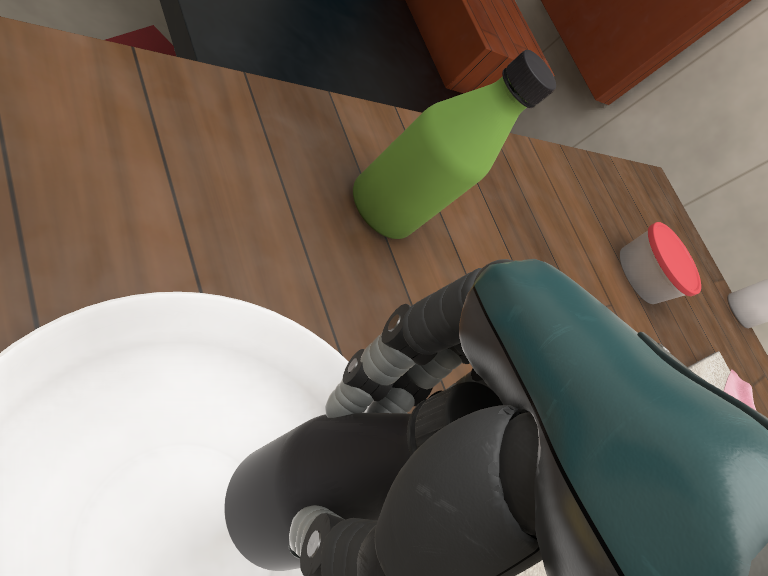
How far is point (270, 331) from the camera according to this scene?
0.298 metres

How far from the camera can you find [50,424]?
24.0 centimetres

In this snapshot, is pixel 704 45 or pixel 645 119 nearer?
pixel 704 45

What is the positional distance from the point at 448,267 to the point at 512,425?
1.354ft

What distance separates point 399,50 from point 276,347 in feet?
3.152

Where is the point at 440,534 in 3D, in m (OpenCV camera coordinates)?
(0.010, 0.046, 0.098)

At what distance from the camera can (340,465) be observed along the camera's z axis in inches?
6.67

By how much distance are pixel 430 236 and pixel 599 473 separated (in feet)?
1.447

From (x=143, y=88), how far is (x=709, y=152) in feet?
4.342

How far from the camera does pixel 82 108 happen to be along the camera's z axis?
1.114 ft

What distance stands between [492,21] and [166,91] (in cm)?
97.8

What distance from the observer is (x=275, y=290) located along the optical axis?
1.218ft

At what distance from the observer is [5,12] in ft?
3.761

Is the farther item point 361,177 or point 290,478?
point 361,177

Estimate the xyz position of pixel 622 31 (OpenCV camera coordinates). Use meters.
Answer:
(0.594, -0.639, 1.323)

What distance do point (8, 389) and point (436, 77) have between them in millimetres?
1093

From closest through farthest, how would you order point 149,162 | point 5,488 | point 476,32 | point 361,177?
point 5,488 < point 149,162 < point 361,177 < point 476,32

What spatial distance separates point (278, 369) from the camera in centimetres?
30.9

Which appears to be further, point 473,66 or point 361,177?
point 473,66

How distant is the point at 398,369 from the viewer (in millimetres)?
182

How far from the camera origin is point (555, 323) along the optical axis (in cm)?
10.7

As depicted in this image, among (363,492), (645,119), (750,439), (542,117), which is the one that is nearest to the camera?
(750,439)

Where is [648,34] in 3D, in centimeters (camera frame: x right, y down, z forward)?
(63.7, -61.1, 128.1)
